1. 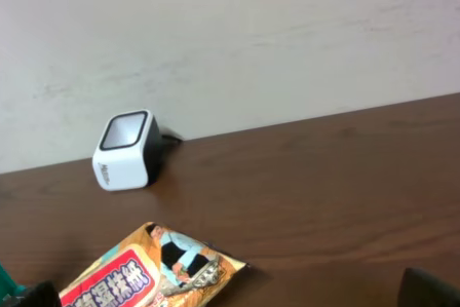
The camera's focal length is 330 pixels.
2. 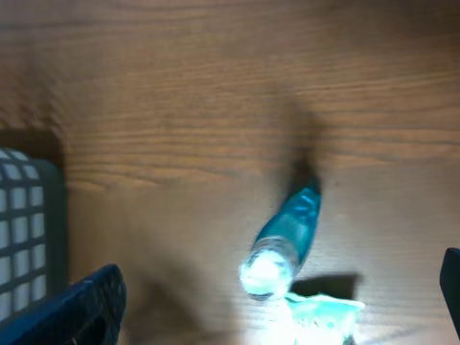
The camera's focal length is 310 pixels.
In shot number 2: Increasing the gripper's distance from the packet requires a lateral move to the left.
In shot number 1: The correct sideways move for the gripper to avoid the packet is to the right.
